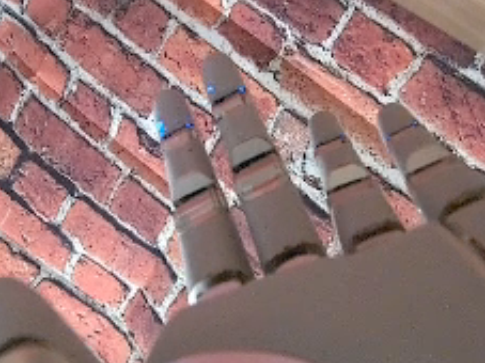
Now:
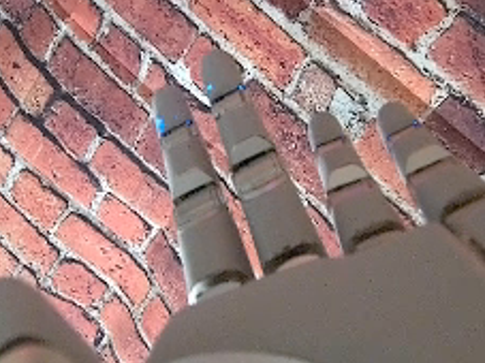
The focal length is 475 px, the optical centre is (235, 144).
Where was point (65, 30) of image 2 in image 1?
[31, 90]
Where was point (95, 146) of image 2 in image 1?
[66, 207]
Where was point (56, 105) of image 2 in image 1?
[24, 167]
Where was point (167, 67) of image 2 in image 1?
[139, 122]
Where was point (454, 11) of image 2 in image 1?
[421, 54]
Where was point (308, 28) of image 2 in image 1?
[279, 77]
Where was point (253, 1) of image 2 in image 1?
[222, 52]
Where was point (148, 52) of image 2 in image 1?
[118, 107]
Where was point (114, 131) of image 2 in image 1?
[86, 190]
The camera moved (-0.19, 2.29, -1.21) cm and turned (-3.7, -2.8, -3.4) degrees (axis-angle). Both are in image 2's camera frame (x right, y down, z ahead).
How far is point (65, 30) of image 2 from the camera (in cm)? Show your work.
Match in image 1: (31, 90)
Lens distortion: small, but non-square pixels can throw off triangulation
Estimated depth ≈ 73.9 cm
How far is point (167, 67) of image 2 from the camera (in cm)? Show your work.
Match in image 1: (139, 122)
Lens distortion: small, but non-square pixels can throw off triangulation
Estimated depth ≈ 68.1 cm
